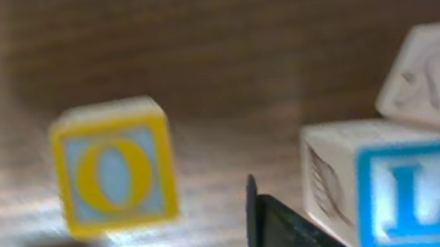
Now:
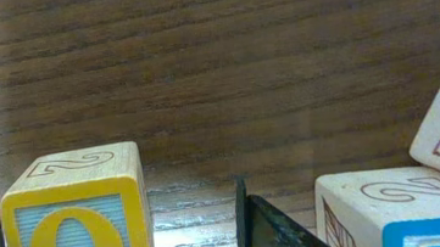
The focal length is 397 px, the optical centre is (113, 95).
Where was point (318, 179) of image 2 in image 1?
[303, 127]
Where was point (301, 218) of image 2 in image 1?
[290, 165]
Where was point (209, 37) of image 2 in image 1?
[214, 11]
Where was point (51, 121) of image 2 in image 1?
[80, 82]
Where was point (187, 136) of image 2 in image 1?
[195, 95]
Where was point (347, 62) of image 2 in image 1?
[326, 34]
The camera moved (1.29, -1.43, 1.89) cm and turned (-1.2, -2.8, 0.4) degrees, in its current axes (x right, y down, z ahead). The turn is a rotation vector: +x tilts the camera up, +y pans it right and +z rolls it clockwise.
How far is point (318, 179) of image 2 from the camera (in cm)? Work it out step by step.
Same point in image 1: (303, 127)
Lens distortion: small
With the camera's turn undone = (303, 127) rotated by (1.2, 2.8, -0.4) degrees = (327, 118)
Disparity in y = 118 - 179 = -61 px
Pixels from centre = 118 - 95 = 23 px
Depth = (focal length * move down - pixels from centre * move ahead) / disparity = (397 * (-1.43) - 23 * 1.89) / (-61) = (-567.71 - 43.47) / (-61) = -611.18 / (-61) = 10.0 cm
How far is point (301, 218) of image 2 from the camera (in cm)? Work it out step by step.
Same point in image 1: (290, 165)
Lens distortion: small
With the camera's turn undone = (290, 165) rotated by (1.2, 2.8, -0.4) degrees = (314, 157)
Disparity in y = 157 - 218 = -61 px
Pixels from centre = 157 - 95 = 62 px
Depth = (focal length * move down - pixels from centre * move ahead) / disparity = (397 * (-1.43) - 62 * 1.89) / (-61) = (-567.71 - 117.18) / (-61) = -684.89 / (-61) = 11.2 cm
